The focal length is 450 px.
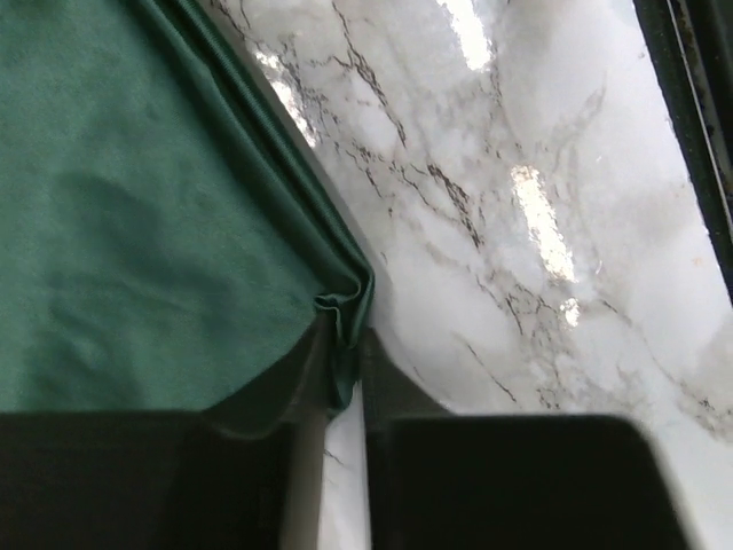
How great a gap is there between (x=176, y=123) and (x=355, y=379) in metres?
0.104

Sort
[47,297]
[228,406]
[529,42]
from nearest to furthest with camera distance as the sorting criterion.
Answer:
[228,406], [529,42], [47,297]

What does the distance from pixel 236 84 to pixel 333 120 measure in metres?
0.032

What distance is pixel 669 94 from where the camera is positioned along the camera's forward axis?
13.3cm

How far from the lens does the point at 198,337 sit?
158mm

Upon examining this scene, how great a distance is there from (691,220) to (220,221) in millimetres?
151

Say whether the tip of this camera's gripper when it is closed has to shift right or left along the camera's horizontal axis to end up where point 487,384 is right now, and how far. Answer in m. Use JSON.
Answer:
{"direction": "right", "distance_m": 0.047}

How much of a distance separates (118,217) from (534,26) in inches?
5.79

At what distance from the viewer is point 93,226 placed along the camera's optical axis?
0.505 ft

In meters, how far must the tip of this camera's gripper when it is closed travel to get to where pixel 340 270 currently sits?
0.022

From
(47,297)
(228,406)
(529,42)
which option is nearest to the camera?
(228,406)

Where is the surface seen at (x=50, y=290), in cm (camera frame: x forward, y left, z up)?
(15.9, 11.4, -0.4)

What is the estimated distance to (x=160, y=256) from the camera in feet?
0.502

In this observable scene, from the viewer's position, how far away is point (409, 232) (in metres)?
0.147

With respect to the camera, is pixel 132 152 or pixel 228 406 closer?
pixel 228 406

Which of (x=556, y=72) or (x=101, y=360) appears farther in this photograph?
(x=101, y=360)

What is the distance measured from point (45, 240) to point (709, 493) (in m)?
0.247

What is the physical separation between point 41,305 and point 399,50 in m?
0.152

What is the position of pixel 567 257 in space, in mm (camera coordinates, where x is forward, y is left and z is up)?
(144, -64, 7)

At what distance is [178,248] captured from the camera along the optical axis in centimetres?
15.2

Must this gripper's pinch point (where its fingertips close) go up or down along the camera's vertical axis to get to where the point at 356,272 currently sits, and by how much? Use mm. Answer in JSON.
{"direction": "up", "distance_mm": 21}

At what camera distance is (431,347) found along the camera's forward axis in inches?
6.05

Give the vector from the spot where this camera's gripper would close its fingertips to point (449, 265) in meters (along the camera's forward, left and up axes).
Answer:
(-0.001, -0.033, 0.024)

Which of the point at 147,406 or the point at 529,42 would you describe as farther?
the point at 147,406

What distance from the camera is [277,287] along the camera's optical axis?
151 mm

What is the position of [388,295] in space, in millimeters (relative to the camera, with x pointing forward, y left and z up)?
(151, -7, -5)

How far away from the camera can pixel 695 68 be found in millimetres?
131
